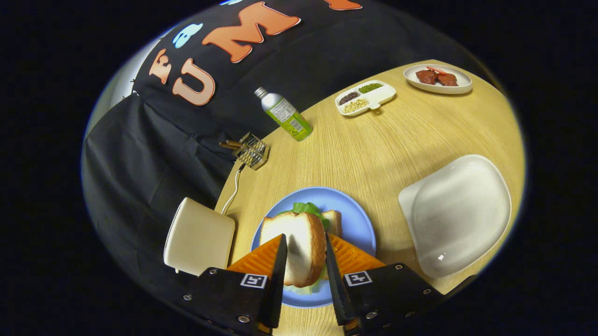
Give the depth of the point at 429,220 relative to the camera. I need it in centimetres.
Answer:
11.5 cm
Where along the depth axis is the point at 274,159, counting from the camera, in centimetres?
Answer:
46.5 cm
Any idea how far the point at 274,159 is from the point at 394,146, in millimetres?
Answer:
346 mm
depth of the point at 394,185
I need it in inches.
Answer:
7.0 in
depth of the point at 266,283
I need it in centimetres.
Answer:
6.0 cm
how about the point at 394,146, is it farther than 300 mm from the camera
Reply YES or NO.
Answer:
NO
